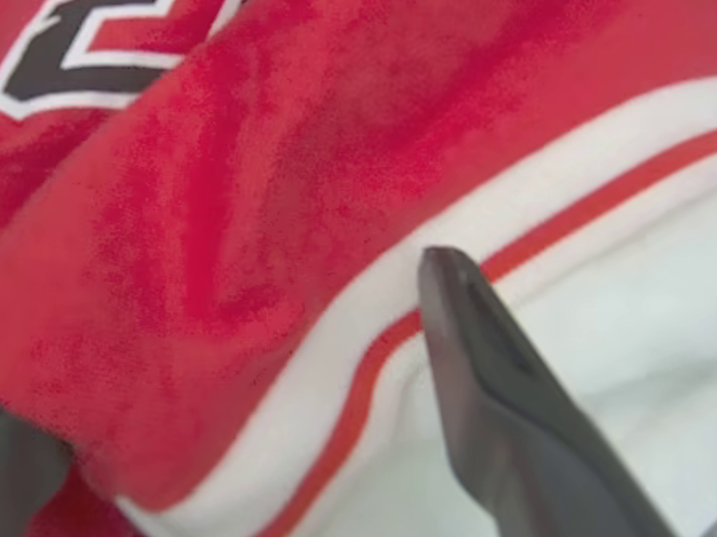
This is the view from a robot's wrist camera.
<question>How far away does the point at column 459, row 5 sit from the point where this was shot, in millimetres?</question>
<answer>125 millimetres</answer>
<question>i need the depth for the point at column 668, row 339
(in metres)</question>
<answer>0.127 metres</answer>
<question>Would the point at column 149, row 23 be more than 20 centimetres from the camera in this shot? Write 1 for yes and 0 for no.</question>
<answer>0</answer>
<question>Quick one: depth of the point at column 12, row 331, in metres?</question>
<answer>0.083 metres</answer>
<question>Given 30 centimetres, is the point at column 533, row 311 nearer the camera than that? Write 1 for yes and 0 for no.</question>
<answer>1</answer>
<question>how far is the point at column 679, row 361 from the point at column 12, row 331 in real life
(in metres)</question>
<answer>0.098 metres</answer>
